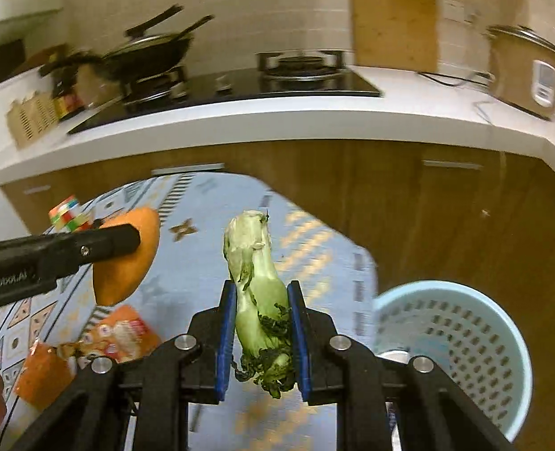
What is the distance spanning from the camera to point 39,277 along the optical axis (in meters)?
0.08

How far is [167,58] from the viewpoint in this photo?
57.6 centimetres

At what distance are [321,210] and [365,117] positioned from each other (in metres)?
0.20

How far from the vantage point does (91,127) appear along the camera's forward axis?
0.51 meters

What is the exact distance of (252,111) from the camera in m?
0.41

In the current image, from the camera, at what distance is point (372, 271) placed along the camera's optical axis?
0.29 meters

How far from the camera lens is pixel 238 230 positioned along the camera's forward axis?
5.12 inches

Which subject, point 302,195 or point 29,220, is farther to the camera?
point 29,220

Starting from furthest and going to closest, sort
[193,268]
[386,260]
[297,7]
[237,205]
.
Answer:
[297,7], [386,260], [237,205], [193,268]

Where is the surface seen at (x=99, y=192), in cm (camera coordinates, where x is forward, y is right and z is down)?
(53.5, -40.6, -7.7)

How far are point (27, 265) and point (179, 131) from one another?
0.40m

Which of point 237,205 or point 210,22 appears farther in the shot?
point 210,22

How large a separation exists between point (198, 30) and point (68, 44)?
0.56 meters

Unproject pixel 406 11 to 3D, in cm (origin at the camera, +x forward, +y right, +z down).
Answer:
(64.3, 45.2, -72.0)

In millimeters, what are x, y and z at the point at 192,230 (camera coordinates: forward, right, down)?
(358, -114, 7)

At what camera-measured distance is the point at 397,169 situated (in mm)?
461

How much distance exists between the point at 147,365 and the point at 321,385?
4.9 centimetres

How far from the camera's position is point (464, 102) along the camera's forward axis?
1.510 feet

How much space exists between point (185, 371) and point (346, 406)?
0.148ft

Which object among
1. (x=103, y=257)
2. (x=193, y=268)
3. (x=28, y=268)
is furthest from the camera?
(x=193, y=268)

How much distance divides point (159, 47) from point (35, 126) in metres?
0.52

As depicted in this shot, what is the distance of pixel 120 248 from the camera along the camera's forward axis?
14.0 centimetres

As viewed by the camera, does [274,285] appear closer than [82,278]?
Yes
